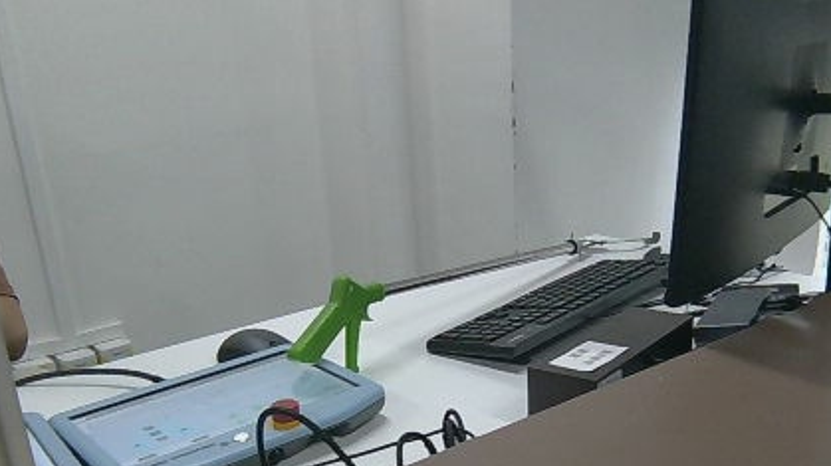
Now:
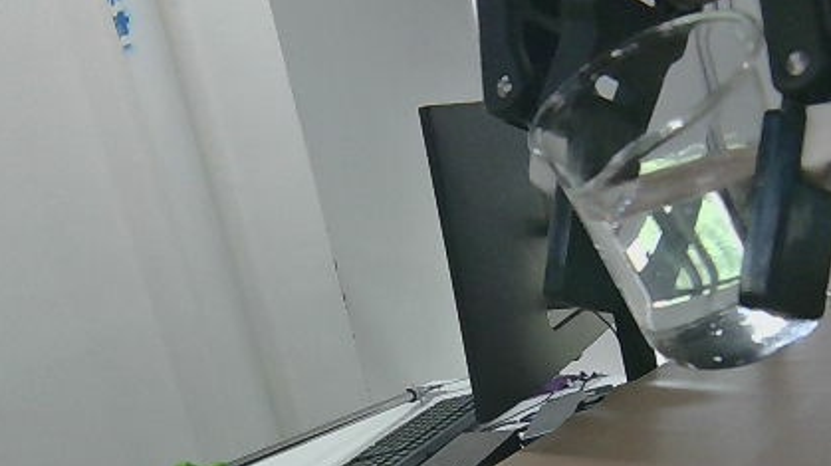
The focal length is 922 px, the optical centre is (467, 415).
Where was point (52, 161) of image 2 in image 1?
out of view
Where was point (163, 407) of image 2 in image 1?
[307, 199]
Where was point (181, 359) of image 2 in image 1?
[333, 154]
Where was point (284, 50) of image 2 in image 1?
out of view
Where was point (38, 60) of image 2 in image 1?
out of view
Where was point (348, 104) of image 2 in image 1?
out of view
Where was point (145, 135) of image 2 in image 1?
out of view
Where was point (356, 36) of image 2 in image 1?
out of view
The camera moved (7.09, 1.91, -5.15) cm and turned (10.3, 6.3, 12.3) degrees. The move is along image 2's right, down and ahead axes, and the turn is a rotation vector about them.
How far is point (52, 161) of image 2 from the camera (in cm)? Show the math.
Match in image 1: out of view, so can't triangulate
Depth by eye: about 255.5 cm
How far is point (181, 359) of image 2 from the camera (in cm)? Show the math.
Match in image 1: (333, 154)
Lens distortion: small
With the camera's turn undone = (333, 154) rotated by (-10.3, -6.3, -12.3) degrees = (199, 366)
Shift in x = 199 - 181 = 18 px
Pixels from centre = 199 - 467 = -268 px
Depth = (focal length * move right - pixels from centre * move ahead) / shift = (922 * 7.09 - (-268) * (-5.15)) / 18 = (6536.98 - 1380.2) / 18 = 5156.78 / 18 = 286.5 cm
